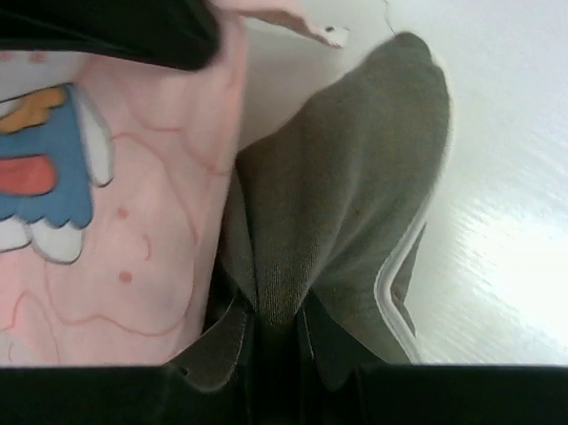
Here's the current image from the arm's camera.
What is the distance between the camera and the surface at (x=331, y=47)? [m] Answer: 0.244 m
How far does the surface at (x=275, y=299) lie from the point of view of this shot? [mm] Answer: 106 mm
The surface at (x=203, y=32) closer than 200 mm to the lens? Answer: yes
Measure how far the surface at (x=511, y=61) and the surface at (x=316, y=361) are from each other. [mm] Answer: 206 mm
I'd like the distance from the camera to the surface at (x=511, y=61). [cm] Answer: 21.5 cm
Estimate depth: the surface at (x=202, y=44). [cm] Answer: 9.0 cm
